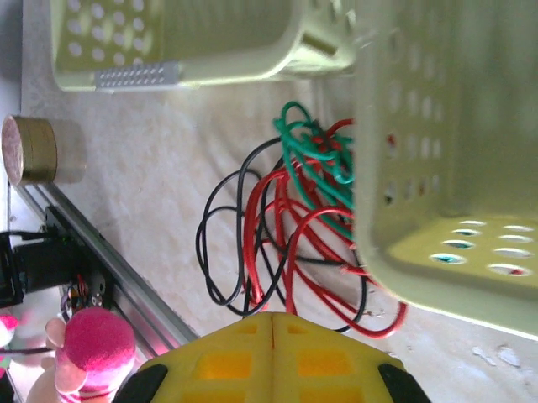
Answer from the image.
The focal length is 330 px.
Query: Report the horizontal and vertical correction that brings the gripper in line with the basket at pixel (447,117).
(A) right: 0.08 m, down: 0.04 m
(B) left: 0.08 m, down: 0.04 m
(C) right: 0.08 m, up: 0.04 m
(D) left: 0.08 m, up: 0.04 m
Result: C
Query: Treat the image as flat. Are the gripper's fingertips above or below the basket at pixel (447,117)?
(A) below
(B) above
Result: A
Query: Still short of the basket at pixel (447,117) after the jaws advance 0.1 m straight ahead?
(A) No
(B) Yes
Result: A
